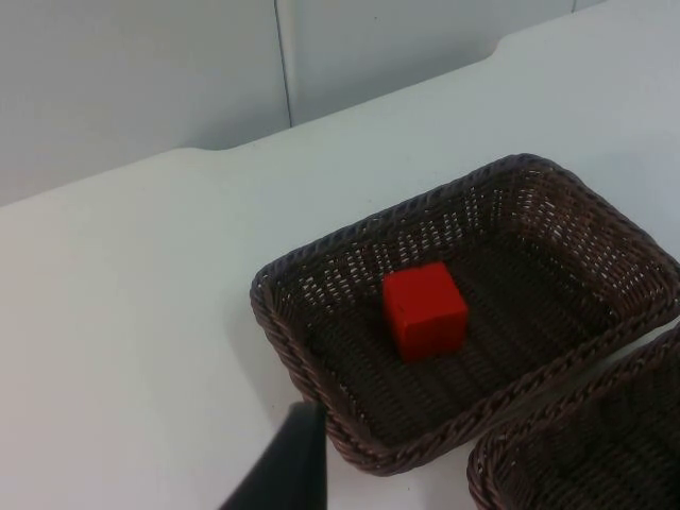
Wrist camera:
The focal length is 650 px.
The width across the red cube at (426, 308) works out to 5.9 centimetres.
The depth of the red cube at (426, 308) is 47.2 centimetres.
